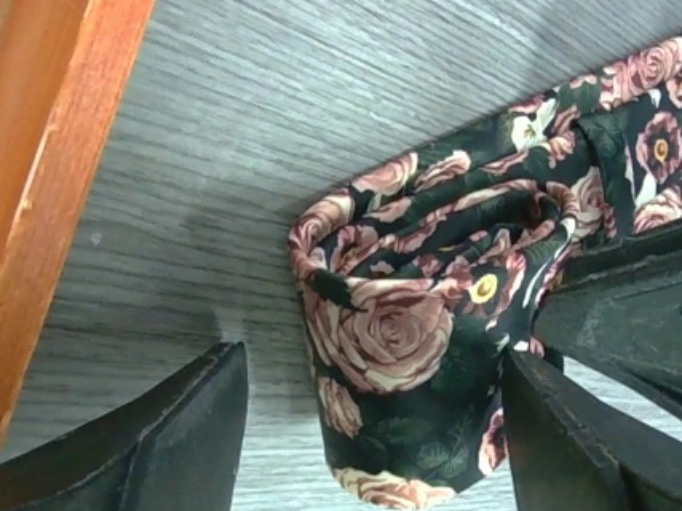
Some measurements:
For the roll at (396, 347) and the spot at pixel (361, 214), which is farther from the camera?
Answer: spot at pixel (361, 214)
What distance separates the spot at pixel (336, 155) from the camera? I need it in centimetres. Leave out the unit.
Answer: 15.8
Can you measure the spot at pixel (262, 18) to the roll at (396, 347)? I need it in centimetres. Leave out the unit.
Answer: 7.0
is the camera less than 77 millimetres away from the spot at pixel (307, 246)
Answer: no
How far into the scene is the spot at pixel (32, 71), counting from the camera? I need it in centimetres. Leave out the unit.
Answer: 9.0
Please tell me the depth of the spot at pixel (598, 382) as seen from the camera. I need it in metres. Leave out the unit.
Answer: 0.247
